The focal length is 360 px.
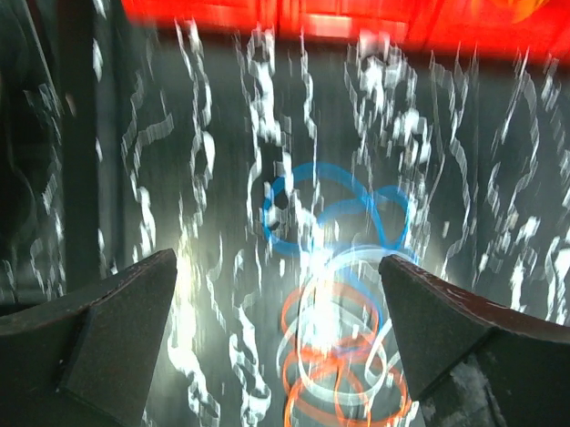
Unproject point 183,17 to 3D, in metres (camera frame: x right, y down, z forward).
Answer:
(-0.082, -0.158, 0.286)

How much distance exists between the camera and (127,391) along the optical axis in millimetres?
103

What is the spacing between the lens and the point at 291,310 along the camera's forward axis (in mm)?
320

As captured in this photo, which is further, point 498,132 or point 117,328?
point 498,132

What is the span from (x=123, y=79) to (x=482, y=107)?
32.2cm

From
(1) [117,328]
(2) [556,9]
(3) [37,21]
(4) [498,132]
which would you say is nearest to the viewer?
(1) [117,328]

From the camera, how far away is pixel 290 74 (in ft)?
1.03

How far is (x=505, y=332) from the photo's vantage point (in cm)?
7.2

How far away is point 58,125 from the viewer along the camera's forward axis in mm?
238

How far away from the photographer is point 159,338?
13.0 cm

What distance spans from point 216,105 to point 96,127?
10.5 cm

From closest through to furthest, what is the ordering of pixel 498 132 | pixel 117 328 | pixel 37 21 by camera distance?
pixel 117 328, pixel 37 21, pixel 498 132

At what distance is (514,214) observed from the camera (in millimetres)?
329

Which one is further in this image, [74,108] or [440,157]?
[440,157]

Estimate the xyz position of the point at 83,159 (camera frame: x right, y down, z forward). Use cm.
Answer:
(-15.2, -4.0, 26.5)

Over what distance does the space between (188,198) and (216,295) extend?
0.292 ft

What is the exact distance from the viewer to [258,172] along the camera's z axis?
0.32 m

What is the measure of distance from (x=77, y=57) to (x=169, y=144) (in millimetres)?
90

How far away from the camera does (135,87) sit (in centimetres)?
30.7

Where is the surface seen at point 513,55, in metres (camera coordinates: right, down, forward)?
(0.210, -0.145, 0.325)

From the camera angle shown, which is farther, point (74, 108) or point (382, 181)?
point (382, 181)

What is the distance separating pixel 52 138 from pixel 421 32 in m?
0.32

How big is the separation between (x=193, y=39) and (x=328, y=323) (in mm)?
279
